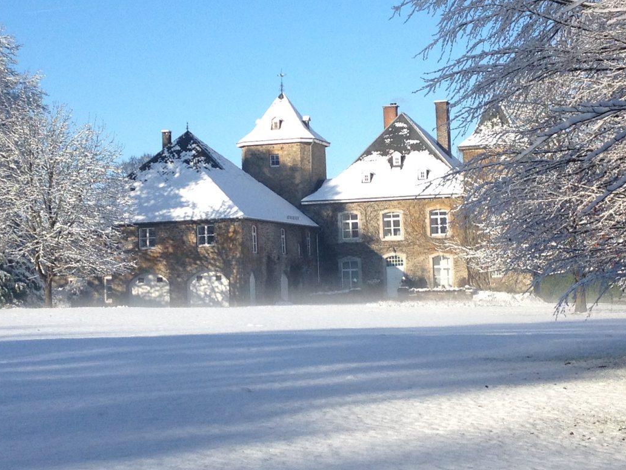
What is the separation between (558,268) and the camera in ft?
45.3

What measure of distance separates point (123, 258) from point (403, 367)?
86.0 feet

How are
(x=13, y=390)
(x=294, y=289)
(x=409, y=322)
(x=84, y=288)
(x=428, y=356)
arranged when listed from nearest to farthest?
(x=13, y=390) < (x=428, y=356) < (x=409, y=322) < (x=84, y=288) < (x=294, y=289)

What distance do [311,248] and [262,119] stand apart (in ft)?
25.5

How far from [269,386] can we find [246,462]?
4.36 metres

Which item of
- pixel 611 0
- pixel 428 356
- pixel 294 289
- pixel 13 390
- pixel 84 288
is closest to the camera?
pixel 611 0

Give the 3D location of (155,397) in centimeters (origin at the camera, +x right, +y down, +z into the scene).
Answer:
(-170, 174, 1191)

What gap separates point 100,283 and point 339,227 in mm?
13130

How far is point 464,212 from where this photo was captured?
15361 millimetres

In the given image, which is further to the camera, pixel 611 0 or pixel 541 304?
pixel 541 304

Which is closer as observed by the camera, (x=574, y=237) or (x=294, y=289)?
(x=574, y=237)

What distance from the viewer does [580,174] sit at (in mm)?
12036

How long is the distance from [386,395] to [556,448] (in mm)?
3325

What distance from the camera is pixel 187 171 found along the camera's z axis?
48.8 m

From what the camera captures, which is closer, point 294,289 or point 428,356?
point 428,356

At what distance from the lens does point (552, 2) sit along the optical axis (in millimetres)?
12110

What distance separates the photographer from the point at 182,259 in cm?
4710

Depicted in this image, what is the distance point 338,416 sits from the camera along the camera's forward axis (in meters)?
10.8

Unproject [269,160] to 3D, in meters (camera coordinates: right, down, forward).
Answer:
(-2.22, -3.79, 55.14)

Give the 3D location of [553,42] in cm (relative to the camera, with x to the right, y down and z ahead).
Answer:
(268, -215, 1215)

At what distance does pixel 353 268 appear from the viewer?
5358 cm

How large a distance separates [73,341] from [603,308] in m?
20.1

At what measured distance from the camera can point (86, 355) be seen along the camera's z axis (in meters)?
16.8
